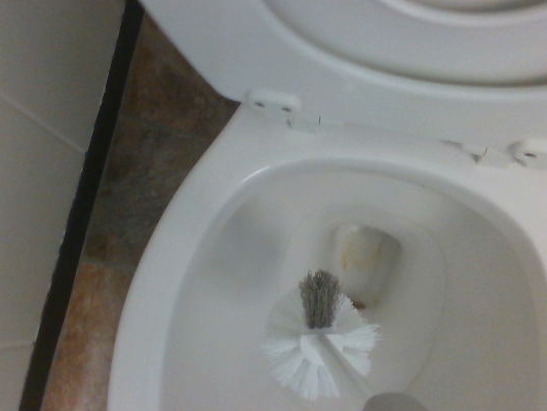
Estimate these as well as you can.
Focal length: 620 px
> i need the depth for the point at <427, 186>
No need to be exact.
47 cm
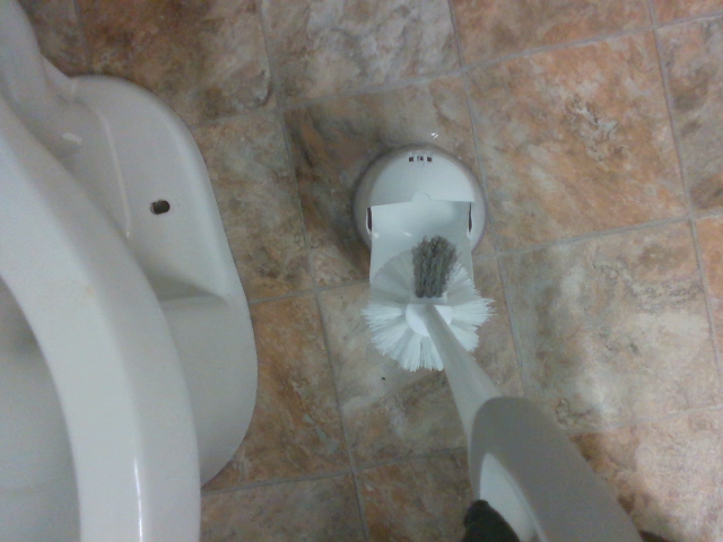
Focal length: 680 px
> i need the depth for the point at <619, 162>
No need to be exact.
68 cm
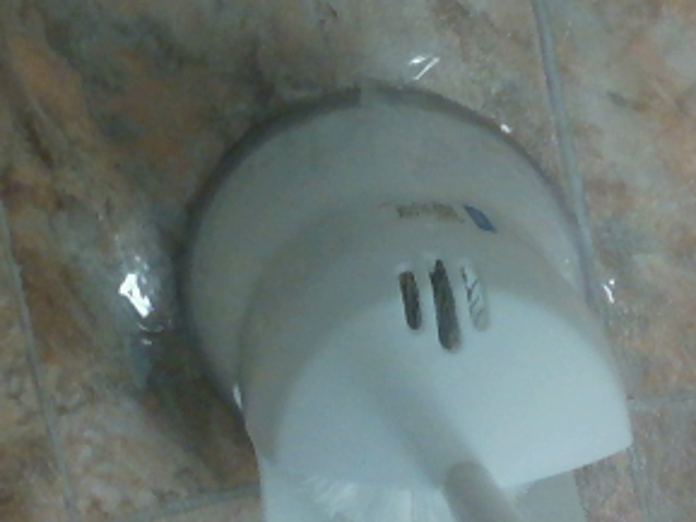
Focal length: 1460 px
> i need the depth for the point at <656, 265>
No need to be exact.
50 cm
